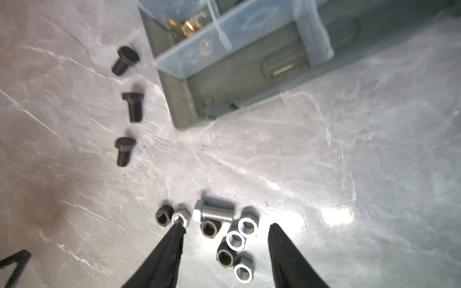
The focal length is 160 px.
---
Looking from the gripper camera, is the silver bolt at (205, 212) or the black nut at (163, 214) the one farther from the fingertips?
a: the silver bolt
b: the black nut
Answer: b
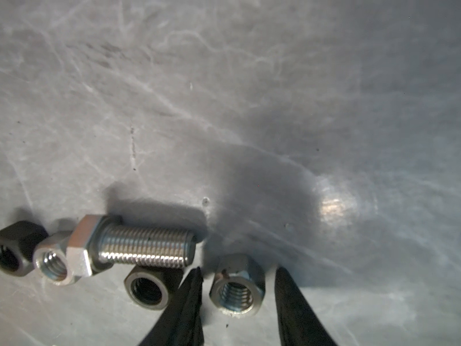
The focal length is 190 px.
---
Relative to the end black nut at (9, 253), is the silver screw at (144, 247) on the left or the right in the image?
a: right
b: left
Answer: a
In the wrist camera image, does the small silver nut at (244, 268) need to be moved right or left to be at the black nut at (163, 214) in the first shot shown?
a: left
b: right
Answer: a
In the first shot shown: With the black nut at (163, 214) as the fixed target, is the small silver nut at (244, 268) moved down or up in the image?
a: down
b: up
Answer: b
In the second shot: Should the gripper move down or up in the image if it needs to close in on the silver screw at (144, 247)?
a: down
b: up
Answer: b
